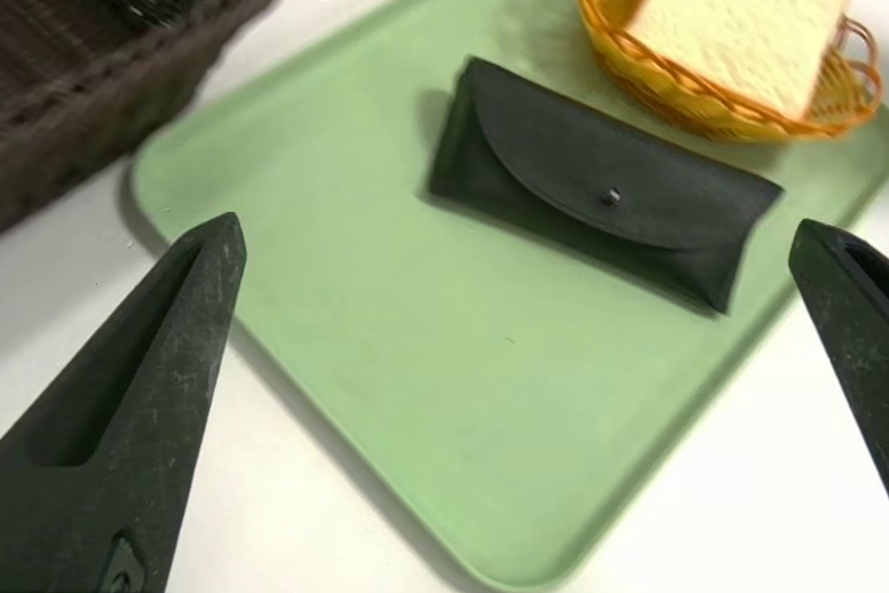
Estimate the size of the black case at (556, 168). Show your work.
True span ≈ 15.8 cm
Opposite edges: (448, 122), (742, 247)
Span in the image = sqrt((742 - 448)^2 + (247 - 122)^2) = 319 px
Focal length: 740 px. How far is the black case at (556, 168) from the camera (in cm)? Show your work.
Depth = focal length * true span / span in the image = 740 * 15.8 / 319 = 36.7 cm
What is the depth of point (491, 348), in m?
0.34
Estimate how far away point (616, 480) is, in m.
0.33
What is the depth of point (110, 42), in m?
0.36
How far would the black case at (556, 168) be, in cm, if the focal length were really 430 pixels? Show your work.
Depth = focal length * true span / span in the image = 430 * 15.8 / 319 = 21.3 cm
